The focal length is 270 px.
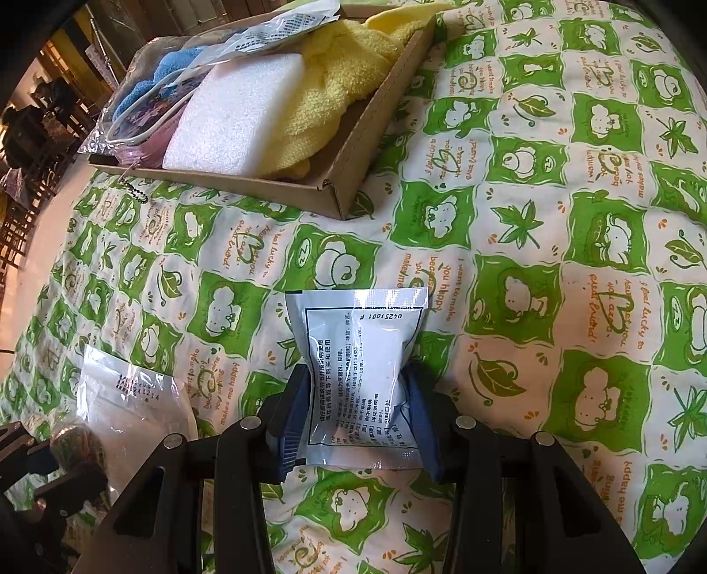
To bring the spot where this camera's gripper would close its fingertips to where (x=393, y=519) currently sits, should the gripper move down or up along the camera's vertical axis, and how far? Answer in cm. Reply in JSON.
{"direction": "down", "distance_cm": 5.4}

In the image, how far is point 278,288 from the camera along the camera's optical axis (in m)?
0.13

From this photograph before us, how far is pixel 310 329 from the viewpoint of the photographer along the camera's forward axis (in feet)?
0.39

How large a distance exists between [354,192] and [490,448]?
126 millimetres

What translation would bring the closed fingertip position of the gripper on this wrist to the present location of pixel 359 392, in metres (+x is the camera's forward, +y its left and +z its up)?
(-0.015, 0.000, -0.003)

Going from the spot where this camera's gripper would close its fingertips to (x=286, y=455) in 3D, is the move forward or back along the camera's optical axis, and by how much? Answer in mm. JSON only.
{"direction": "back", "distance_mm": 57}

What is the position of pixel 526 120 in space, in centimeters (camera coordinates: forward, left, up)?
(10.7, -9.6, 10.4)

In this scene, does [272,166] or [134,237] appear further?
[134,237]

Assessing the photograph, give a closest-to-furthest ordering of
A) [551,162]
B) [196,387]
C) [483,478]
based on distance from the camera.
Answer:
[483,478] → [551,162] → [196,387]

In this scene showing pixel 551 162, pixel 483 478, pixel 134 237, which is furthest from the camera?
pixel 134 237

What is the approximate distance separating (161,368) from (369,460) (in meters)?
0.13

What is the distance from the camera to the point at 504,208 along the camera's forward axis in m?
0.12

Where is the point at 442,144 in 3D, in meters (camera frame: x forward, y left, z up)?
(0.136, -0.050, 0.094)

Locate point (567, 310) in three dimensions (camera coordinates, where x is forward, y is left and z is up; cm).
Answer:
(8.9, -8.8, -0.3)

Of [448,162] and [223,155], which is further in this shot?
[448,162]

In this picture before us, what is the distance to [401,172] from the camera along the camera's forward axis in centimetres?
13.8

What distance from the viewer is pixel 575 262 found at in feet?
0.30

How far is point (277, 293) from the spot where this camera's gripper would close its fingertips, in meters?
0.06

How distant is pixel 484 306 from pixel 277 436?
0.324ft

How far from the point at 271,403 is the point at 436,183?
0.13m

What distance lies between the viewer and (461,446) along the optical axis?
6.9 cm

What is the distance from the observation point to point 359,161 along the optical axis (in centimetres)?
12.0

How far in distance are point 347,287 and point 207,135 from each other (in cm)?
11.2

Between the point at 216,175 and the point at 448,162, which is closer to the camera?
the point at 216,175

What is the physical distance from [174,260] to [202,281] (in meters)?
0.03

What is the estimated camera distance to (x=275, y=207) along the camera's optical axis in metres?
0.14

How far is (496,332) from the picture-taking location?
10.8 cm
